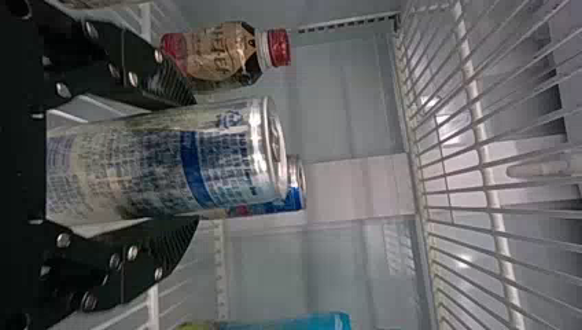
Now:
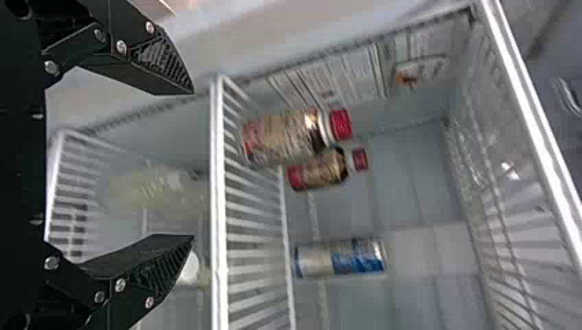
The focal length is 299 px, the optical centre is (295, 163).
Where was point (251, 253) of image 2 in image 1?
hidden
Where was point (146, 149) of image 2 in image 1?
out of view
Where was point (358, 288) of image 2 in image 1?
[268, 236]
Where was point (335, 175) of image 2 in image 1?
[239, 65]
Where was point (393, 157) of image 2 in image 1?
[324, 69]
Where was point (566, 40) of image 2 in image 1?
out of view
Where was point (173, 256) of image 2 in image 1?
on the gripper
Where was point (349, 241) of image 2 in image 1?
hidden
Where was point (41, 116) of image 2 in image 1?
on the gripper
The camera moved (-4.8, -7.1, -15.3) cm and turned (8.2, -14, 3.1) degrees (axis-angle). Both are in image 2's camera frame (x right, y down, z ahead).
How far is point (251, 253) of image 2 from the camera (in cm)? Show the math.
Match in image 1: hidden, so can't triangulate
Depth ≈ 34.8 cm
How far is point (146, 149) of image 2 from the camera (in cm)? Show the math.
Match in image 1: out of view, so can't triangulate
Depth ≈ 55.1 cm
